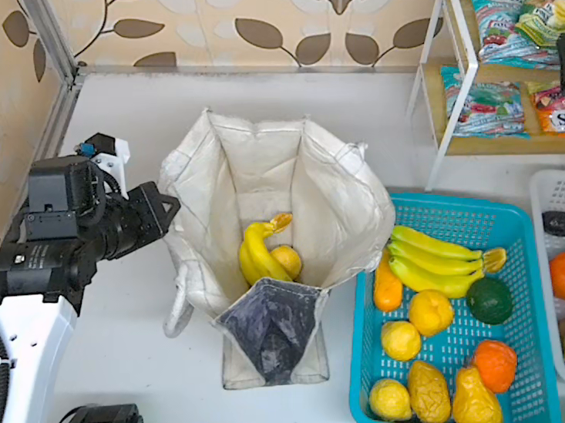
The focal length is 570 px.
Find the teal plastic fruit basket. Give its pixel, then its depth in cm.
(450, 341), 86.9 cm
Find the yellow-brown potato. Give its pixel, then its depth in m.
(428, 387), 0.780 m
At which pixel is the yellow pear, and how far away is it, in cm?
(477, 407), 74.7 cm
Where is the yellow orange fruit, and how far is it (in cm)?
(431, 310), 84.1 cm
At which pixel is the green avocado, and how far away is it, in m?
(488, 298), 0.844 m
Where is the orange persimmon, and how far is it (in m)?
(496, 360), 0.784 m
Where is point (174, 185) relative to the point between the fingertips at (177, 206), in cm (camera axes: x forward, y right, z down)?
1.2, -0.7, -2.7
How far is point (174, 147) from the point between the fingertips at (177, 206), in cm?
7.9
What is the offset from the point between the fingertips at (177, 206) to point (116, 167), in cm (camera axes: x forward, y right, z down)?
-7.4, -5.8, -5.7
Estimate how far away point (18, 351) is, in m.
0.462
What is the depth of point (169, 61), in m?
1.254
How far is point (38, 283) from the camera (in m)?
0.502
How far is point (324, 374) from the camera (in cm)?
83.1
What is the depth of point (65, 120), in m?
1.163
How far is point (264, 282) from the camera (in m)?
0.655
